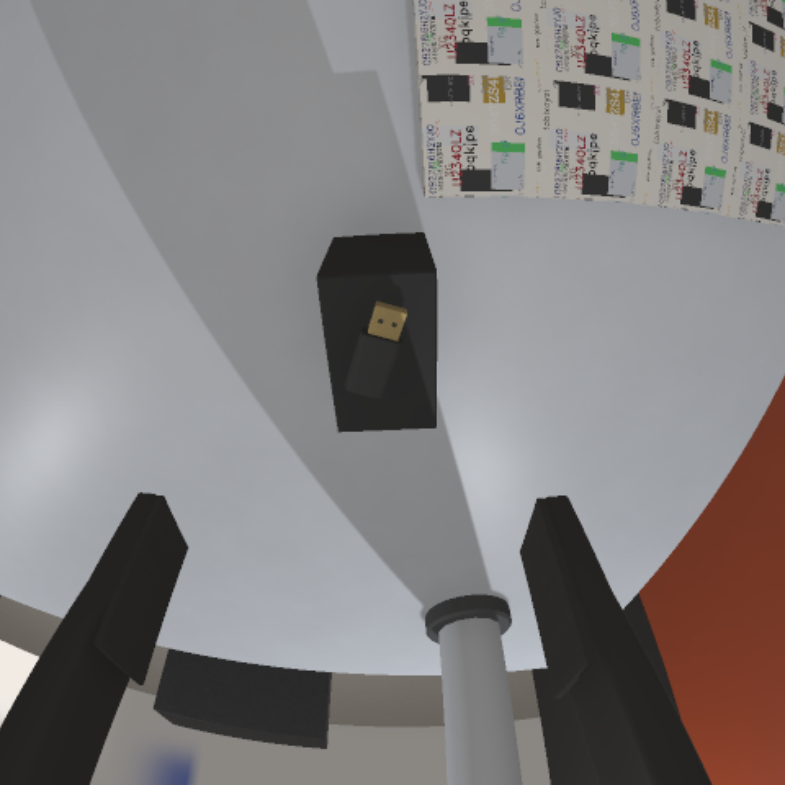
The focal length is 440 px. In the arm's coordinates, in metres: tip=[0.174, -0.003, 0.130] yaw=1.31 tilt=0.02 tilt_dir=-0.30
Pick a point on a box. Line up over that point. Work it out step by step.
Box: at (350, 309)
Spot straight below the gripper: (360, 361)
Gap right in the image: about -0.005 m
Gap up in the image: about 0.017 m
Image right, in the arm's axes = (cos(yaw), sin(yaw)) = (cos(1.31), sin(1.31)) = (0.258, 0.966)
Image up, in the arm's axes = (-sin(yaw), cos(yaw)) = (-0.966, 0.258)
Move = gap right * image right + gap up * image up = -0.005 * (0.258, 0.966) + 0.017 * (-0.966, 0.258) = (-0.018, 0.000) m
Goal = tip + move = (0.174, -0.003) + (-0.018, 0.000) = (0.156, -0.003) m
Length of the move = sqrt((-0.018)^2 + 0.000^2) = 0.018 m
Lined up to begin with (within 0.02 m)? 0.018 < 0.02, so yes
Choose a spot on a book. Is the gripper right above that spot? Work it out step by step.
Book: at (617, 102)
Spot straight below the gripper: (360, 361)
Gap right in the image: about 0.118 m
Gap up in the image: about 0.109 m
Image right, in the arm's axes = (cos(yaw), sin(yaw)) = (cos(1.31), sin(1.31)) = (0.258, 0.966)
Image up, in the arm's axes = (-sin(yaw), cos(yaw)) = (-0.966, 0.258)
Move = gap right * image right + gap up * image up = 0.118 * (0.258, 0.966) + 0.109 * (-0.966, 0.258) = (-0.075, 0.142) m
Goal = tip + move = (0.174, -0.003) + (-0.075, 0.142) = (0.099, 0.139) m
Length of the move = sqrt((-0.075)^2 + 0.142^2) = 0.161 m
Lined up (within 0.02 m)? 0.161 >= 0.02, so no
